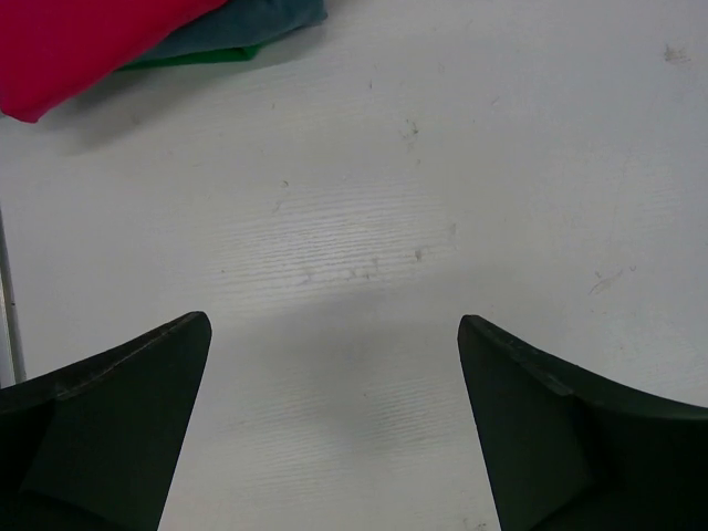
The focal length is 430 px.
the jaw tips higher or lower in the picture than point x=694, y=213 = Lower.
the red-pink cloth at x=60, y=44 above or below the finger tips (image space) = Above.
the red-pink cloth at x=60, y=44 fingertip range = 208 mm.
